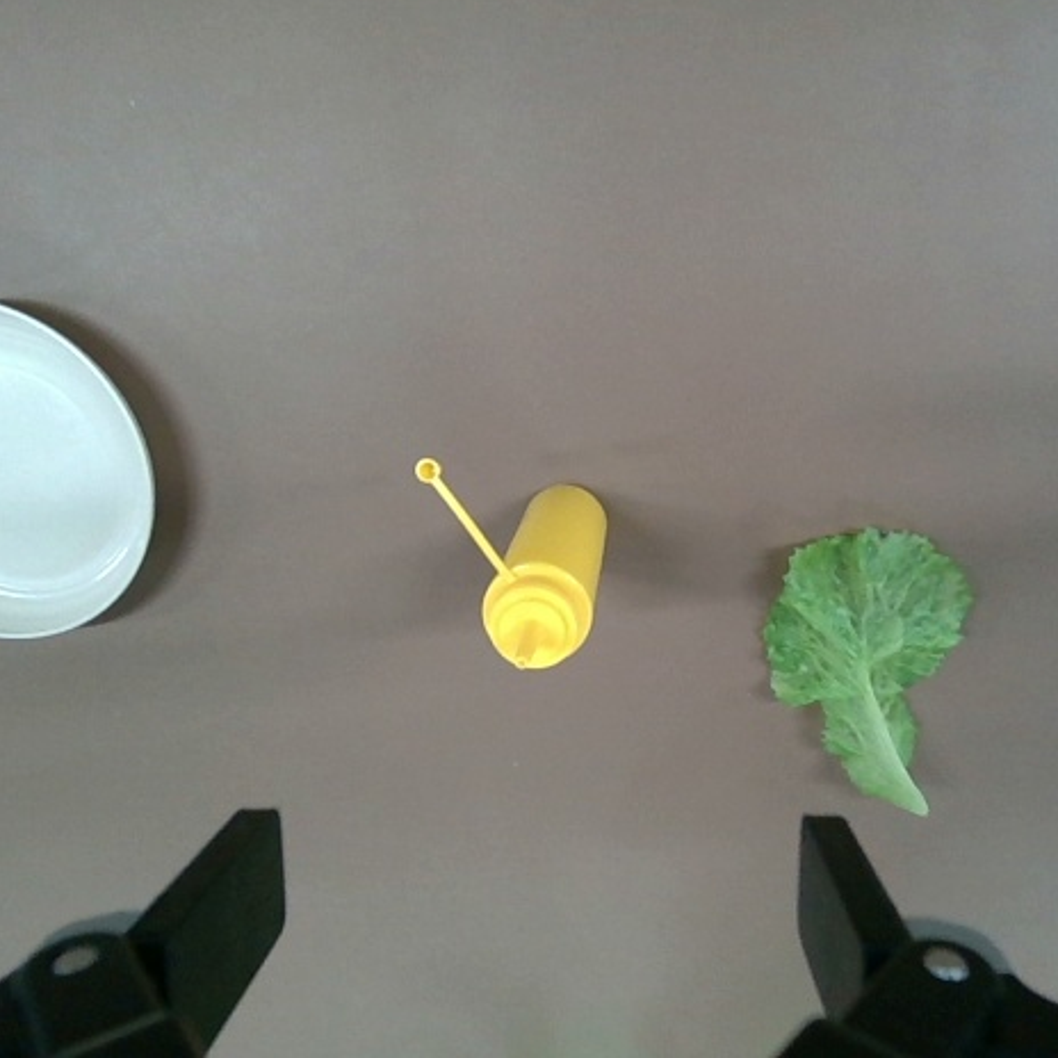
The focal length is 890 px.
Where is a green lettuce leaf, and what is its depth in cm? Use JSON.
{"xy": [867, 614], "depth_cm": 49.3}
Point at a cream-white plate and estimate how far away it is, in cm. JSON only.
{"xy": [12, 464], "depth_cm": 51.1}
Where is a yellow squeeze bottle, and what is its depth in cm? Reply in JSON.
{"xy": [539, 603], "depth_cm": 36.3}
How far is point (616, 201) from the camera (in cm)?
45.8
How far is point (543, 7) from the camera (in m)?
0.43
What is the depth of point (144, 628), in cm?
54.2
